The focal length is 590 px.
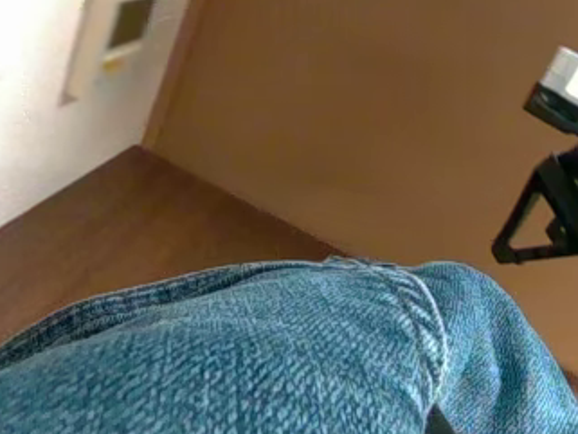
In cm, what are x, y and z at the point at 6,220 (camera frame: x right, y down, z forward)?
(-28.7, 0.4, 65.0)

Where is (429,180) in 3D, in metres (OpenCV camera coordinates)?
(0.192, -0.049, 0.781)

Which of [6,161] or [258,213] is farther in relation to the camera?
[258,213]

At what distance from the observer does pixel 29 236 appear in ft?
2.12

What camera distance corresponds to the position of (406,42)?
71.7cm

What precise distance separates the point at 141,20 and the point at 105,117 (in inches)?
5.18

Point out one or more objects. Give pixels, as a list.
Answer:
- denim (197,418)

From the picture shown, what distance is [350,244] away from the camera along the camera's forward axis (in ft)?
2.81

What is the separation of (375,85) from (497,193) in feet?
0.72

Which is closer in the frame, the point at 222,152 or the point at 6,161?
the point at 6,161

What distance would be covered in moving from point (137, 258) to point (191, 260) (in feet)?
0.21

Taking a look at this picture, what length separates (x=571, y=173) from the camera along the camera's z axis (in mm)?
353

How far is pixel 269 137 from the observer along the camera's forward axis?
32.44 inches

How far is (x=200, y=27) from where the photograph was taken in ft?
2.60

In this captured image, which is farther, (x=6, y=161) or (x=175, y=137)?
(x=175, y=137)

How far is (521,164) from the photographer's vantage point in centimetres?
73.2

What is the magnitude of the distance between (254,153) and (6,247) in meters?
0.34

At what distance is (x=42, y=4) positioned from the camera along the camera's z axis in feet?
1.72
